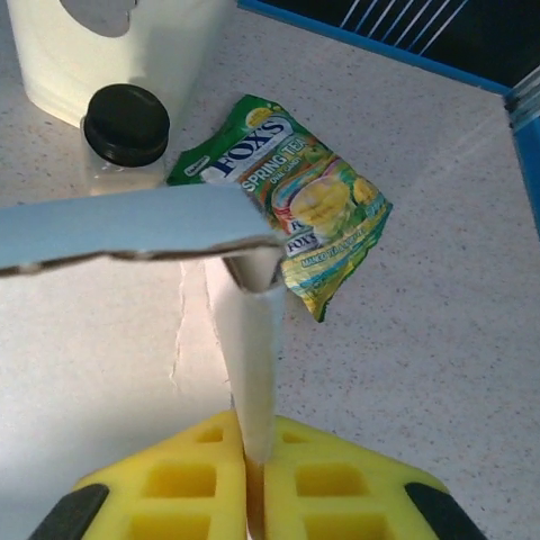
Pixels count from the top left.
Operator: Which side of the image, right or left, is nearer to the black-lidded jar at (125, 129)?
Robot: left
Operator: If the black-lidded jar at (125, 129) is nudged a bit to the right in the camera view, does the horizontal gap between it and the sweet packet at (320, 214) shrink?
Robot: yes
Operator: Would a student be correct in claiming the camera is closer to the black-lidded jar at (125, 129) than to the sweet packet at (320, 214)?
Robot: yes
